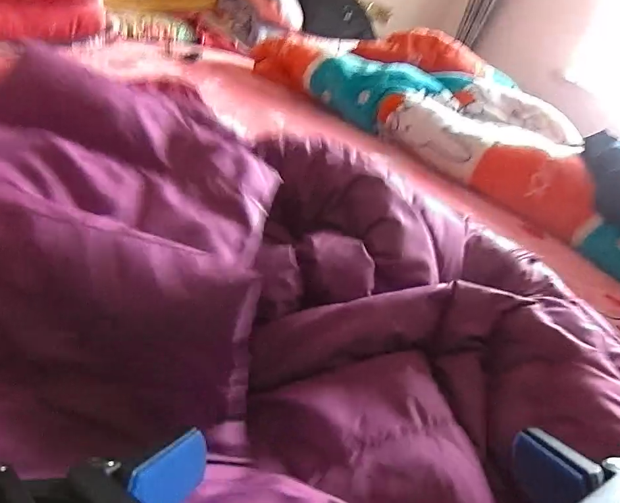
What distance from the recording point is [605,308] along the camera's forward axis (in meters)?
0.541

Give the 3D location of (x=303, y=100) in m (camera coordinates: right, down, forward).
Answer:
(-0.018, -0.313, 0.992)

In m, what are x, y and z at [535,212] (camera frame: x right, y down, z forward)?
(0.368, -0.073, 0.755)

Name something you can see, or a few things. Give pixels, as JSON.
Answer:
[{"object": "big purple padded coat", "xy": [114, 265]}]

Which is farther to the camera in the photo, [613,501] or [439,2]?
[439,2]

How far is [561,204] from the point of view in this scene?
735mm

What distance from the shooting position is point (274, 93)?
0.994 meters

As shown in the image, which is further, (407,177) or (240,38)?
(240,38)

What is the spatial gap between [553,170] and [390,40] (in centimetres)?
62.8

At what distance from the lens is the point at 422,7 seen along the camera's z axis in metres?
2.212

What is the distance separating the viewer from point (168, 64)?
99.6cm

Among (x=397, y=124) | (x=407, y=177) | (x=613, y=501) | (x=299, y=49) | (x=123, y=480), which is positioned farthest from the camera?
(x=299, y=49)

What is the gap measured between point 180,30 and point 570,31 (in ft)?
5.692

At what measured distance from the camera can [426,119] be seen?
86.0 cm

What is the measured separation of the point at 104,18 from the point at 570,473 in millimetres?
1212

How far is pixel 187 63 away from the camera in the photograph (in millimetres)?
1048

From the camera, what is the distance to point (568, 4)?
6.228 ft

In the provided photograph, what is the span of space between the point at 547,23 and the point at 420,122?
1699mm
